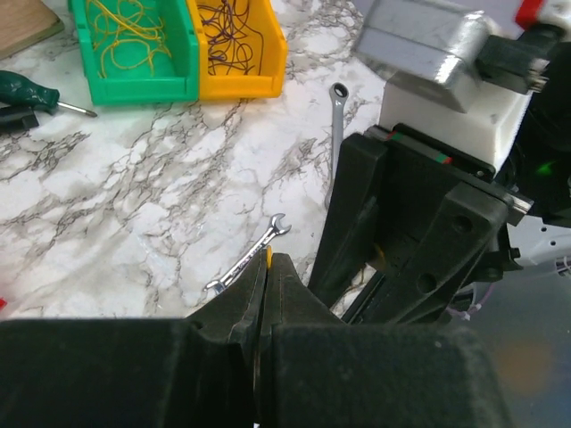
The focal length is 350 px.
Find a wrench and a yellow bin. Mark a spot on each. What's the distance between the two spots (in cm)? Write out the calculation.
Wrench: at (274, 231), depth: about 46.2 cm
Yellow bin: at (223, 82), depth: about 44.2 cm
Difference across the image: about 20.0 cm
Depth difference = 46.2 - 44.2 = 2.0 cm
Straight-line distance = sqrt(difference across the image^2 + depth difference^2) = sqrt(20.0^2 + 2.0^2) = 20.1 cm
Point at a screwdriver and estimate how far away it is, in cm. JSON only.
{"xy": [19, 91], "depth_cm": 35.3}
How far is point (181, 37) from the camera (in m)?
0.41
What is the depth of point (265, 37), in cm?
47.3
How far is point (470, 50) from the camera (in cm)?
10.7
